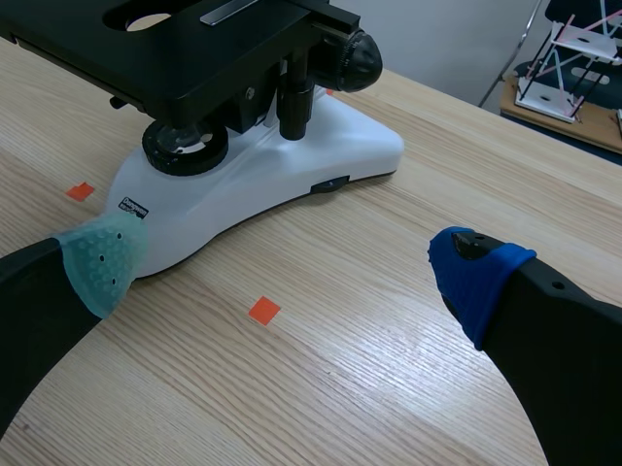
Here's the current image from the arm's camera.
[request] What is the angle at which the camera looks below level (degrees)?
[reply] approx. 55°
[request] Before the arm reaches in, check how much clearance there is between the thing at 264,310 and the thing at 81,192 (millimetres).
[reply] approx. 195 mm
